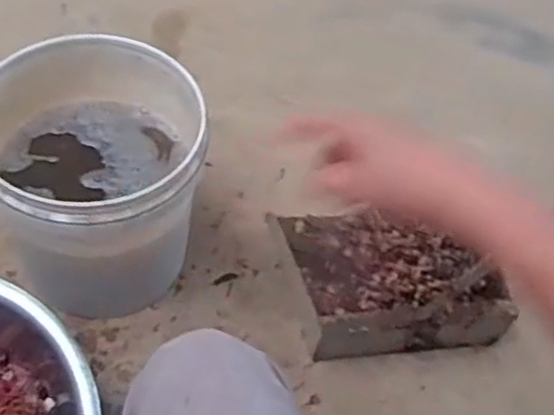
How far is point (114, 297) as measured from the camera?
1.009 m

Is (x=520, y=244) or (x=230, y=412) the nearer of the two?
(x=520, y=244)

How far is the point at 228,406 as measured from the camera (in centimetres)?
47.5

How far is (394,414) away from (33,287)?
1.812 ft

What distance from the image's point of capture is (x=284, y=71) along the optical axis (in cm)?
142.7

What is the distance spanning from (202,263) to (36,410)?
350 mm

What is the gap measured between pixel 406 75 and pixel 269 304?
0.626 meters

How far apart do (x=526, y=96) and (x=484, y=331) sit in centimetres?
59.6

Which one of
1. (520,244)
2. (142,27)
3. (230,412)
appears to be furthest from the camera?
(142,27)

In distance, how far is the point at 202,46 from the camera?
1425 millimetres

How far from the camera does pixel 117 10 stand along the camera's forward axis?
1442mm

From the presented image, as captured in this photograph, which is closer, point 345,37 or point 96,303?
point 96,303

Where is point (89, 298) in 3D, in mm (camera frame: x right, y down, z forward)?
(-270, 130, 992)

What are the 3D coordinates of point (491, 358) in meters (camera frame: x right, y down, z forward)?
(0.302, 0.217, 1.044)

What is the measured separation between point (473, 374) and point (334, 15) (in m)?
0.797

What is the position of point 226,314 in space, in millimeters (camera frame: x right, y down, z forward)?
(-76, 161, 1052)

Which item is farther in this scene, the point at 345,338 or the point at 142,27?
the point at 142,27

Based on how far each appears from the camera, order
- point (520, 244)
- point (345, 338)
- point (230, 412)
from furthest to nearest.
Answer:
point (345, 338), point (230, 412), point (520, 244)

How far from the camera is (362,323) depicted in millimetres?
978

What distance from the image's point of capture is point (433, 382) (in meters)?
1.026

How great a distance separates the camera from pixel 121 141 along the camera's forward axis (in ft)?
3.252

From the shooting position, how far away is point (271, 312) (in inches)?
41.14

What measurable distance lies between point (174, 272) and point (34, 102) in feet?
1.048
